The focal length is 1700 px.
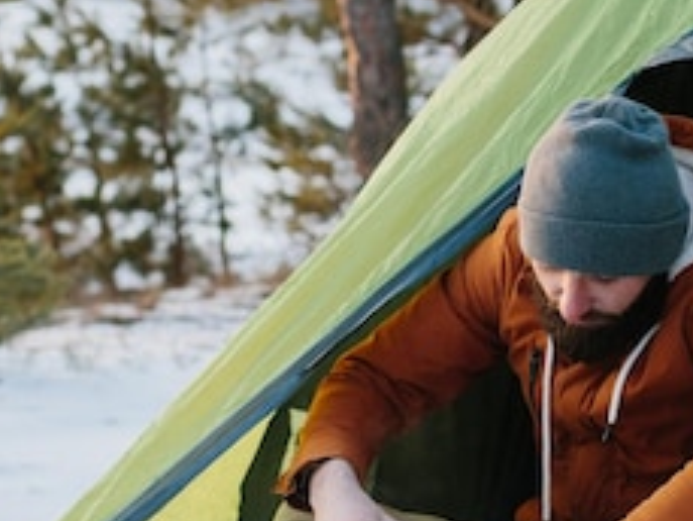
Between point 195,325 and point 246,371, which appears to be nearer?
point 246,371

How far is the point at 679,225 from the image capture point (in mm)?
2659

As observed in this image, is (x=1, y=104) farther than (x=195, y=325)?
Yes

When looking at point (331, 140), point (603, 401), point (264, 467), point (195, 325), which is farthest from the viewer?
point (331, 140)

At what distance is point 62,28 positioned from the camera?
15.4m

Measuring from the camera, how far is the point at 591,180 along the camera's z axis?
2.60 m

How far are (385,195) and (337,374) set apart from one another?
368 millimetres

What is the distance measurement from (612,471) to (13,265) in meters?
5.15

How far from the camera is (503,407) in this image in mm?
3668

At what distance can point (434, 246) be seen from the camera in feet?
9.61

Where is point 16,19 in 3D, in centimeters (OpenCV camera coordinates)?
(-300, -218, 1548)

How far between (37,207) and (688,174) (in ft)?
44.3

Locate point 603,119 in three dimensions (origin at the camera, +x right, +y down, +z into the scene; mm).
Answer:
(392, -214, 2637)

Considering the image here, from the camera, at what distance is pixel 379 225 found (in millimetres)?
3159

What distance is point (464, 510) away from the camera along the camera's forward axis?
368cm

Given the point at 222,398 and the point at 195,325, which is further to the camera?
the point at 195,325

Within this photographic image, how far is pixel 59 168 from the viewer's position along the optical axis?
15.8m

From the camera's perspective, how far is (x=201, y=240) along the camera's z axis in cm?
1724

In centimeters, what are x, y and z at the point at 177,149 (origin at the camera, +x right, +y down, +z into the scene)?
(-160, -104, 1610)

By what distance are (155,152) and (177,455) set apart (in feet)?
43.7

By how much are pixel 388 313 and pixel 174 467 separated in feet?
1.73

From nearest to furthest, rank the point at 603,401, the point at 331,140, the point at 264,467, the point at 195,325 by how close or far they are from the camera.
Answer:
the point at 603,401, the point at 264,467, the point at 195,325, the point at 331,140

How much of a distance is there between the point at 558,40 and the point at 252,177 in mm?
13263
